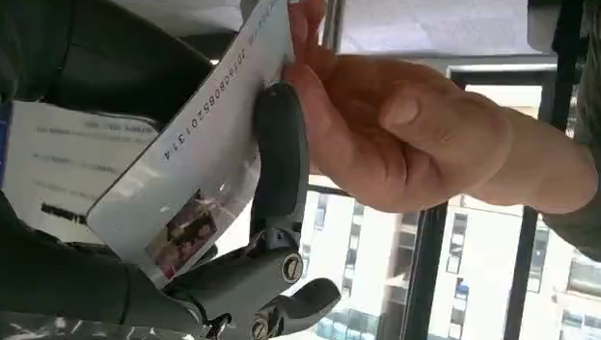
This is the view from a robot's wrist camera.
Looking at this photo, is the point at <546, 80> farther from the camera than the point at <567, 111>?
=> yes
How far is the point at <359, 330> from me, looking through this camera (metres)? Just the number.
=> 3.76
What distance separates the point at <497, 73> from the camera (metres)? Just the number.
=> 3.41
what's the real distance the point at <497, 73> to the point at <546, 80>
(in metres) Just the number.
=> 0.33
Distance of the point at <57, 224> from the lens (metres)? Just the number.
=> 4.18
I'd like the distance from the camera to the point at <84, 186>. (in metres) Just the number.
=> 4.02
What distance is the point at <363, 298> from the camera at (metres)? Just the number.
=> 3.78
